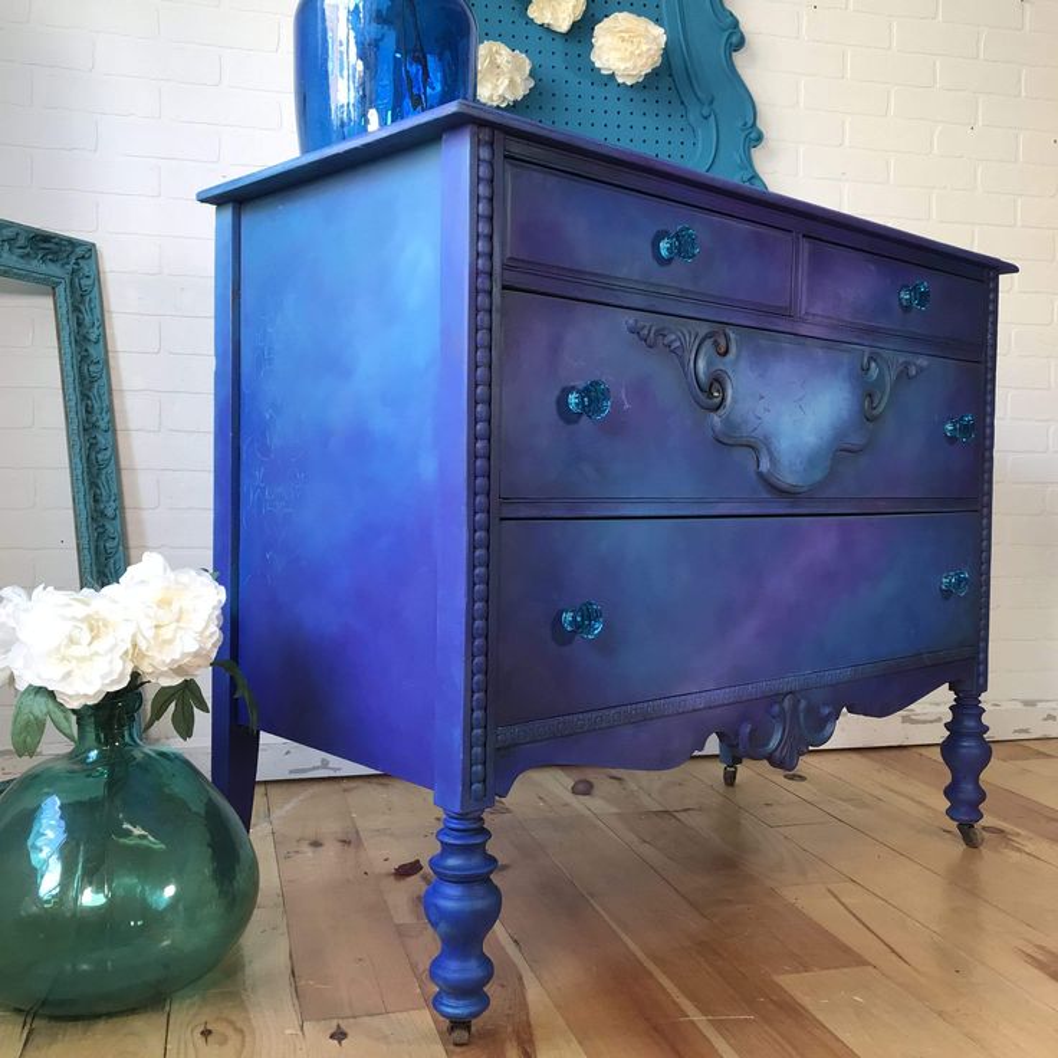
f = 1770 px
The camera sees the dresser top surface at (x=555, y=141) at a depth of 196.1cm.
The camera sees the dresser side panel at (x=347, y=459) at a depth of 209.5cm.
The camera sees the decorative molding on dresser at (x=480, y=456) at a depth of 191.5cm.
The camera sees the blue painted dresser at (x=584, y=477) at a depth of 202.5cm.
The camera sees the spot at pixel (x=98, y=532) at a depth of 269.7cm.
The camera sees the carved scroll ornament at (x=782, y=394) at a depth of 226.5cm.
